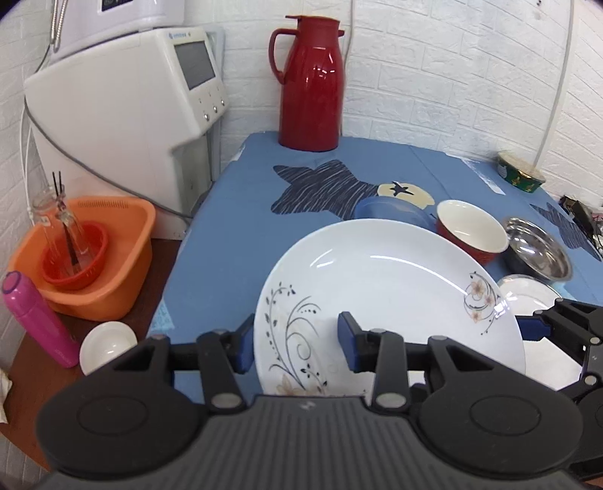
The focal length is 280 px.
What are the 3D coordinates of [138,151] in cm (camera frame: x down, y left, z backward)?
(-18.9, 33.0, -43.7)

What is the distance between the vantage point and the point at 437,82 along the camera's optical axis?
563mm

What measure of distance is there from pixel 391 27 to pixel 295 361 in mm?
694

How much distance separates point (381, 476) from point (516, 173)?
2.583 feet

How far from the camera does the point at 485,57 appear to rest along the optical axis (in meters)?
0.49

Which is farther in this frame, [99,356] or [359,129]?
[359,129]

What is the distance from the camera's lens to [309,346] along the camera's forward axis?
15.1 cm

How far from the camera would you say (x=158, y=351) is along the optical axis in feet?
0.26

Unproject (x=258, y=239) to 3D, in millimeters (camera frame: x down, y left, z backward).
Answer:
(-13, 66, -345)

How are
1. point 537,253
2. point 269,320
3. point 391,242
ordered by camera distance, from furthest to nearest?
point 537,253
point 391,242
point 269,320

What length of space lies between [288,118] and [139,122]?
0.988ft

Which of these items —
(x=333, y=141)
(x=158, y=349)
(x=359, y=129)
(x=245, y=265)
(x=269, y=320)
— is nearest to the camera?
(x=158, y=349)

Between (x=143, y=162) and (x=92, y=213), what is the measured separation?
0.20 m

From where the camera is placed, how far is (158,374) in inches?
2.67

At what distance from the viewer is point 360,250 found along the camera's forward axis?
193 mm

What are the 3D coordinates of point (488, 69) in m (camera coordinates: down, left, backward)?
(-0.478, -0.464, -0.515)

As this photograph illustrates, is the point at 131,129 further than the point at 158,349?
Yes

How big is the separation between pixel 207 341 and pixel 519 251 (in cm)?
44.7

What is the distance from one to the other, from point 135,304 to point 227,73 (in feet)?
1.79

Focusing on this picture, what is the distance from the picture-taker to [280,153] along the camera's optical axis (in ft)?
1.80

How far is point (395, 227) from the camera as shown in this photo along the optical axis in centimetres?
19.7

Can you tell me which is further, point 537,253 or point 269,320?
point 537,253

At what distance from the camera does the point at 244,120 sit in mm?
636
